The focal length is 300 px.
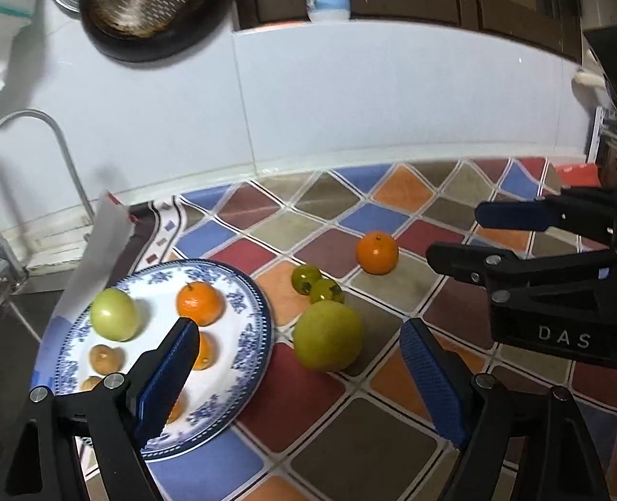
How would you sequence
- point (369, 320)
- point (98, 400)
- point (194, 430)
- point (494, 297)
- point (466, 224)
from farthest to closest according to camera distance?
point (466, 224)
point (369, 320)
point (194, 430)
point (494, 297)
point (98, 400)

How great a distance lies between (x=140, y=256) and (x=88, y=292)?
3.49 inches

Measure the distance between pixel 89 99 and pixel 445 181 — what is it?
0.543m

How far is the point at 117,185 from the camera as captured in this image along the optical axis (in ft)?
1.270

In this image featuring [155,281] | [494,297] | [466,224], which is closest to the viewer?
[494,297]

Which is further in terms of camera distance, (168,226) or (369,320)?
(168,226)

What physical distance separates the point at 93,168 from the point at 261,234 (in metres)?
0.301

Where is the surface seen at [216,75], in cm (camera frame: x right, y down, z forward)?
(-11.8, -22.6, 32.1)

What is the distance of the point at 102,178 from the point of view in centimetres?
37.6

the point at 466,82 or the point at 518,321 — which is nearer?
the point at 518,321

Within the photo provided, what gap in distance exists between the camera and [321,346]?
18.3 centimetres

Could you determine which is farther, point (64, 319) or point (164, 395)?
point (64, 319)

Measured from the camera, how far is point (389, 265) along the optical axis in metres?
0.271

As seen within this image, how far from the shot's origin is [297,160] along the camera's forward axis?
0.405 m

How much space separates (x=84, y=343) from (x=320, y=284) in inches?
9.49

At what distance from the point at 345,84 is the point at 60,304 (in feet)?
1.474

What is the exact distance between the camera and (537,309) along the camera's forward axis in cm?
7.1

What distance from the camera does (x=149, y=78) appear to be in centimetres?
30.5

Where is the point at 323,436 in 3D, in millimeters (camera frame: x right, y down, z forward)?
(10, 120, 164)

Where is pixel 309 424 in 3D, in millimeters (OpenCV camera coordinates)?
(2, 115, 172)

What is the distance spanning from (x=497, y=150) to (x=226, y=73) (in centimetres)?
44.5

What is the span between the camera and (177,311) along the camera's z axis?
0.234 m

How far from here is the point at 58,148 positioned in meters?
0.329
